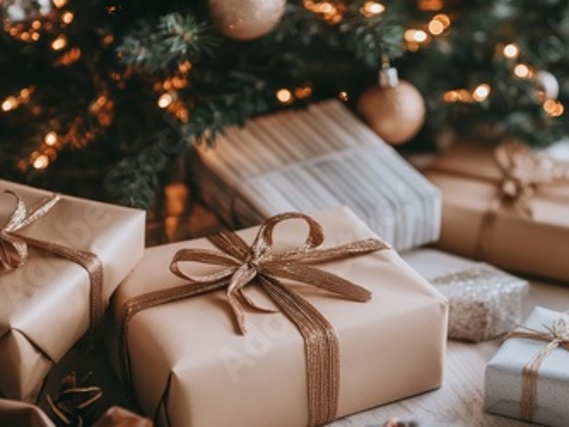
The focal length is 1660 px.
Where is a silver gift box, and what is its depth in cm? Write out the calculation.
Location: (316, 175)
Edge pixels: (197, 152), (439, 197)
Span in the image = √((439 − 197)² + (197 − 152)²) = 246 px
True span ≈ 21.8 cm
Depth = focal length × true span / span in the image = 1660 × 21.8 / 246 = 147.1 cm
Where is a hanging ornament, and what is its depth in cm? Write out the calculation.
Location: (393, 108)
Edge pixels: (383, 65), (407, 140)
Span in the image = √((407 − 383)² + (140 − 65)²) = 79 px
True span ≈ 7.2 cm
Depth = focal length × true span / span in the image = 1660 × 7.2 / 79 = 151.3 cm
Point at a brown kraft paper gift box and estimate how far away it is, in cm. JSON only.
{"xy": [563, 222], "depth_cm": 143.8}
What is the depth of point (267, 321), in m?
1.240
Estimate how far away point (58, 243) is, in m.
1.264
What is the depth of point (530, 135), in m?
1.564
